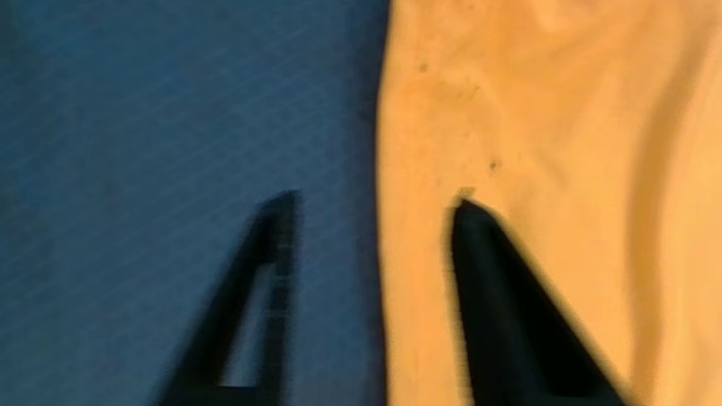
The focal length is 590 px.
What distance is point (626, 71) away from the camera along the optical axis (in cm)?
26.2

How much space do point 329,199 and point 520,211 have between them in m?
0.082

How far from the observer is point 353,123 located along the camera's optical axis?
0.241 metres

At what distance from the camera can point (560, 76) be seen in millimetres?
255

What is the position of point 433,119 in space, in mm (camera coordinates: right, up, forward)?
(29, 34, 245)

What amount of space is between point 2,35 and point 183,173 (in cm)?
8.3

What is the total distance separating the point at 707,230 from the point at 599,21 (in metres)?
0.112

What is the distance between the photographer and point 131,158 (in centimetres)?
22.1

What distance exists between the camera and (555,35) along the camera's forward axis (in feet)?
0.815

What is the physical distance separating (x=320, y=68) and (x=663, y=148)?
155mm

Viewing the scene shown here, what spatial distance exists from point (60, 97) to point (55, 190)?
35 mm

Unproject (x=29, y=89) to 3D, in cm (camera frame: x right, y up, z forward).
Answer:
(-12.4, 4.3, 21.4)

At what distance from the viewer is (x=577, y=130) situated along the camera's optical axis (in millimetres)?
260

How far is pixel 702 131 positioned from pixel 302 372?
21.0 cm

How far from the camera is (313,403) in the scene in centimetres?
23.6

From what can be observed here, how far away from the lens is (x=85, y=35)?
21.9cm

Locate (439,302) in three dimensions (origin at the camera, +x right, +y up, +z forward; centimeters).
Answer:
(3.3, -4.2, 24.6)

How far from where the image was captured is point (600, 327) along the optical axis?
0.872 ft
